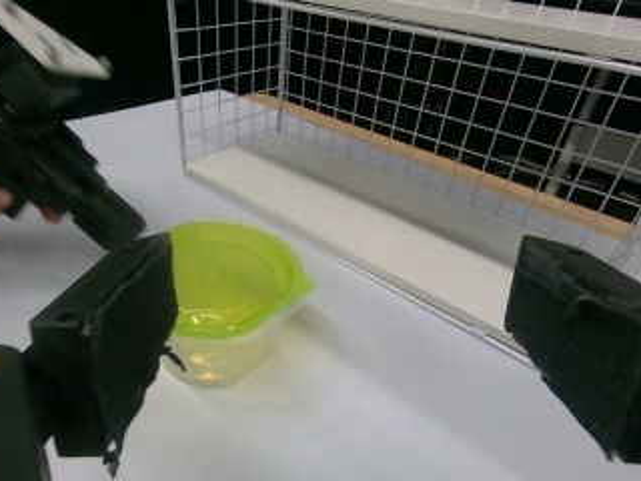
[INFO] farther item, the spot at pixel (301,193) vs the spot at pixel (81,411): the spot at pixel (301,193)
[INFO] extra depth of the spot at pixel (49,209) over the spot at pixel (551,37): 5.2 cm
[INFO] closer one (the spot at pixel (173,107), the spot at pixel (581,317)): the spot at pixel (581,317)
